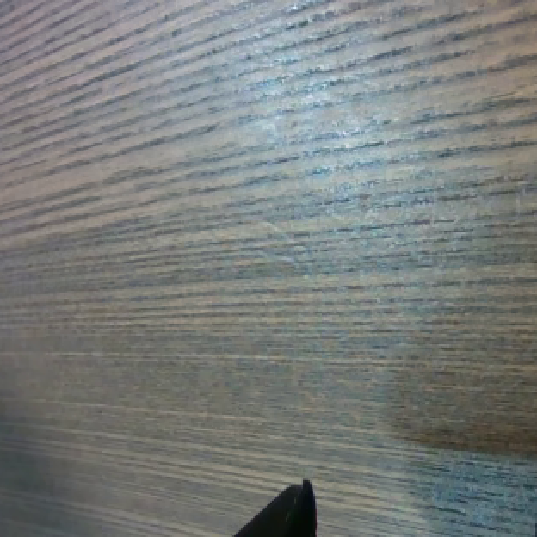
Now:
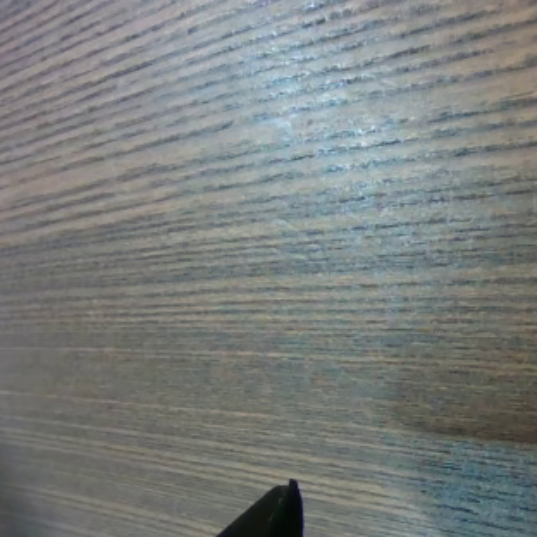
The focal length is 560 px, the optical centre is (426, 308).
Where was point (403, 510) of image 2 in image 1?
[392, 511]
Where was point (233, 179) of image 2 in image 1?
[219, 182]
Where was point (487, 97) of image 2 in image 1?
[470, 98]
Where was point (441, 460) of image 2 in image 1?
[429, 461]
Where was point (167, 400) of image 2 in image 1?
[156, 403]
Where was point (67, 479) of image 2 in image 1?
[58, 484]
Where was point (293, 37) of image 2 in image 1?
[277, 38]
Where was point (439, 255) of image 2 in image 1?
[424, 256]
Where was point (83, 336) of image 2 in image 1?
[71, 340]
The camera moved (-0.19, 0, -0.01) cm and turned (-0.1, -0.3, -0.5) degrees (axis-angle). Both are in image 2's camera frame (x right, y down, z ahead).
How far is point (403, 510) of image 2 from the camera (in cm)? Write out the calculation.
Match in image 1: (392, 511)
Lens distortion: small
Corrected for the turn = (392, 511) rotated by (0.1, 0.3, 0.5) degrees = (393, 510)
Shift in x = 393 − 403 = -10 px
Pixels from centre = 393 − 426 = -33 px
Depth = (focal length × move right − pixels from centre × move ahead) ÷ shift = (560 × (-0.19) − (-33) × (-0.01)) ÷ (-10) = (-106.4 − 0.33) ÷ (-10) = -106.73 ÷ (-10) = 10.7 cm
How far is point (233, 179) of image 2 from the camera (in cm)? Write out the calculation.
Match in image 1: (219, 182)
Lens distortion: small
Corrected for the turn = (219, 182) rotated by (0.1, 0.3, 0.5) degrees = (223, 179)
Shift in x = 223 − 233 = -10 px
Pixels from centre = 223 − 426 = -203 px
Depth = (focal length × move right − pixels from centre × move ahead) ÷ shift = (560 × (-0.19) − (-203) × (-0.01)) ÷ (-10) = (-106.4 − 2.03) ÷ (-10) = -108.43 ÷ (-10) = 10.8 cm
